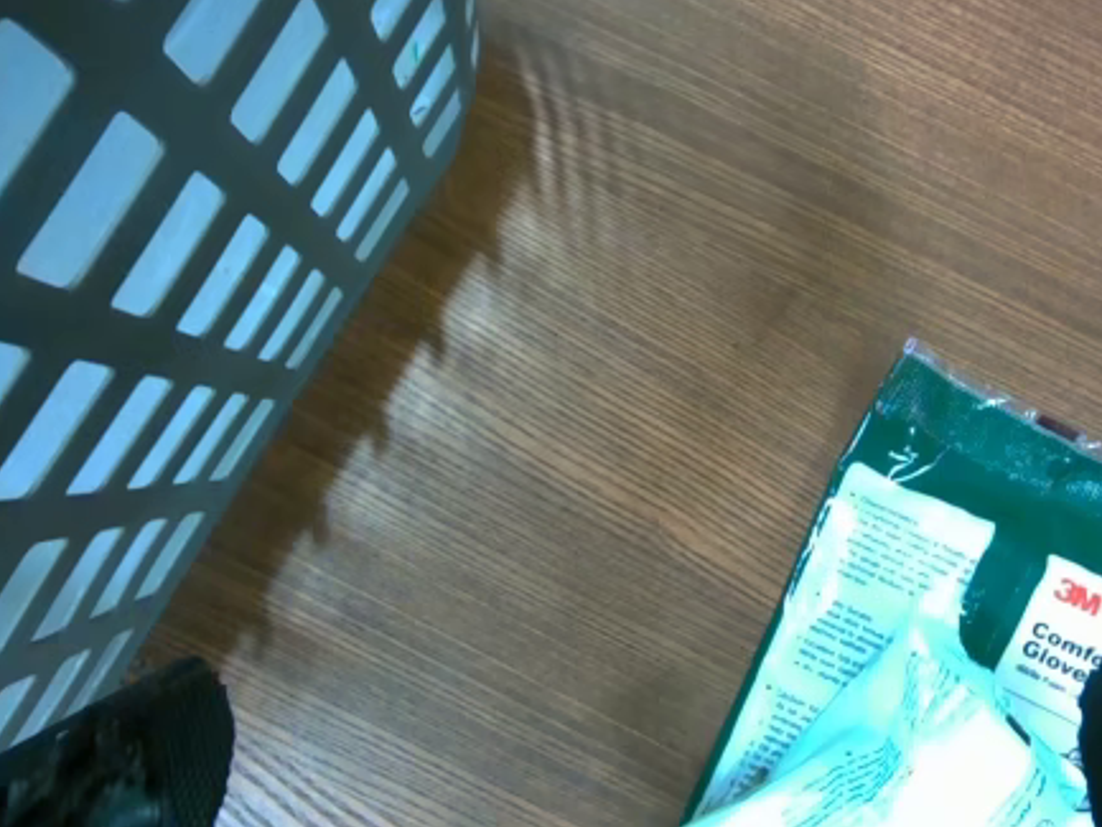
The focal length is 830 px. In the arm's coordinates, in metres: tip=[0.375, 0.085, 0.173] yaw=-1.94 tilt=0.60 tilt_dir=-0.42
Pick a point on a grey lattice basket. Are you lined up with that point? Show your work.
Grey lattice basket: at (153, 125)
Where the gripper would land if lowered vertically: (638, 588)
Offset right in the image ≈ -0.074 m
Offset up in the image ≈ 0.078 m
Image right, in the arm's axes = (cos(yaw), sin(yaw)) = (cos(-1.94), sin(-1.94)) = (-0.361, -0.933)
Image up, in the arm's axes = (-sin(yaw), cos(yaw)) = (0.933, -0.361)
Move = offset right · image right + offset up · image up = -0.074 · (-0.361, -0.933) + 0.078 · (0.933, -0.361) = (0.099, 0.041) m
Target = tip + move = (0.375, 0.085) + (0.099, 0.041) = (0.474, 0.126) m
Distance to move = √(0.099² + 0.041²) = 0.107 m
Lined up (within 0.02 m)? 0.107 ≥ 0.02, so no
